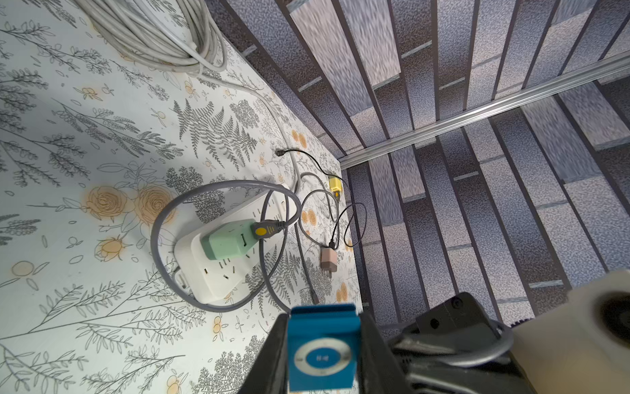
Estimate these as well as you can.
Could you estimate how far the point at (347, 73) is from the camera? The z-distance from the camera to the point at (347, 73) is 582 mm.
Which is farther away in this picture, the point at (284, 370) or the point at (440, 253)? Comparing the point at (440, 253) and the point at (284, 370), the more distant object is the point at (440, 253).
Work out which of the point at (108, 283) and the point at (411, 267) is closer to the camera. From the camera's viewpoint, the closer of the point at (108, 283) and the point at (411, 267) is the point at (108, 283).
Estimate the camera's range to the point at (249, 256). The distance from the camera to the point at (249, 256) is 304 mm.
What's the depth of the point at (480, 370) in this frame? From the look of it, the point at (480, 370) is 109 mm from the camera.
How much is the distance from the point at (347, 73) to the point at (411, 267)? As the crow flies, the point at (347, 73) to the point at (411, 267) is 586 mm.
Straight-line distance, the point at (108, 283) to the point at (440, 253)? The distance separating the point at (108, 283) and the point at (440, 253) is roughly 778 mm.
